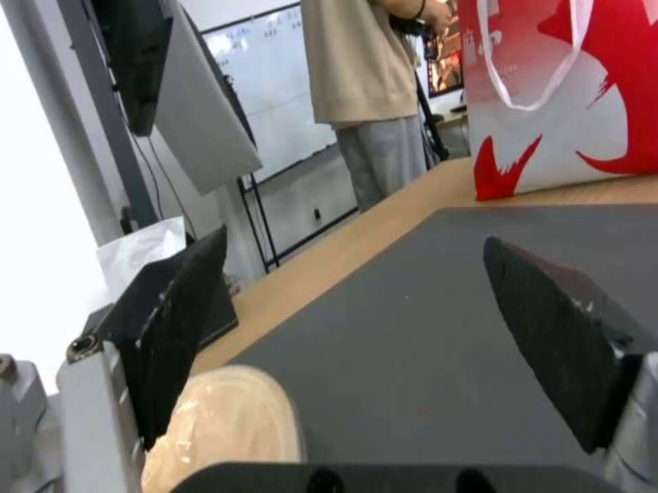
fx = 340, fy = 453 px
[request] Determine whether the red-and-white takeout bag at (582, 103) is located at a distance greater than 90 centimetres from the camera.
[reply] No.
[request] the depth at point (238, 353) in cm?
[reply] 45.4 centimetres.
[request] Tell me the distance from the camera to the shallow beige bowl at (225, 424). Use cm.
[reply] 25.5 centimetres.
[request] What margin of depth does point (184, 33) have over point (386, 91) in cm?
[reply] 27.5 centimetres.
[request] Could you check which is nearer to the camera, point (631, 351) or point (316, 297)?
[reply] Point (631, 351).
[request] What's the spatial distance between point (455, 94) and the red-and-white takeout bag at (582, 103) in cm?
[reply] 138.7 centimetres.
